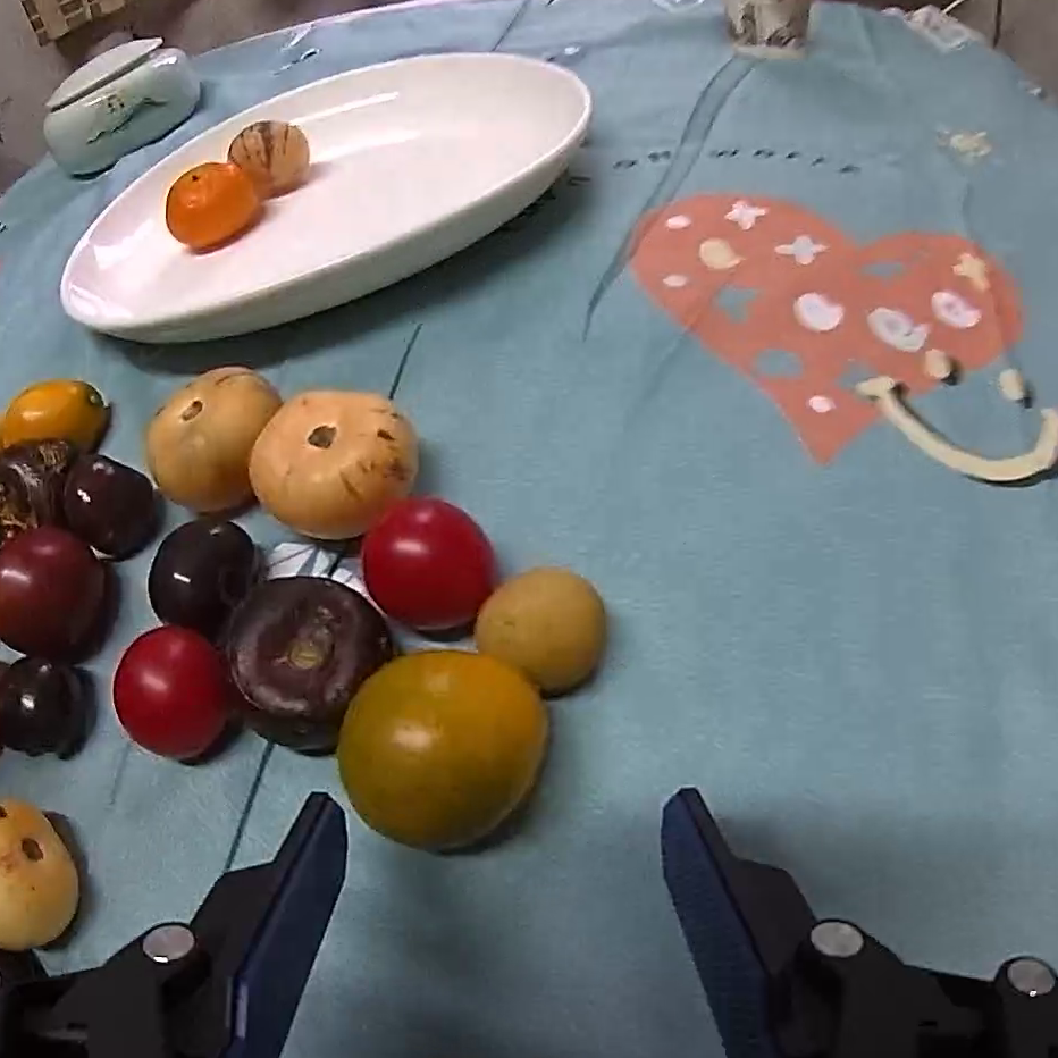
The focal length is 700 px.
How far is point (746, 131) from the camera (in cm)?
26.7
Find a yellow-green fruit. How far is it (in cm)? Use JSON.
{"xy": [442, 747], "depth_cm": 12.4}
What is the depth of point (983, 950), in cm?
11.3
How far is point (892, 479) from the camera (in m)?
0.17
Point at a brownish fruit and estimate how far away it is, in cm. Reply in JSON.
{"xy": [271, 156], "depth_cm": 26.4}
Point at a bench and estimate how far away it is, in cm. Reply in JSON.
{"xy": [741, 627], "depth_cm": 15.9}
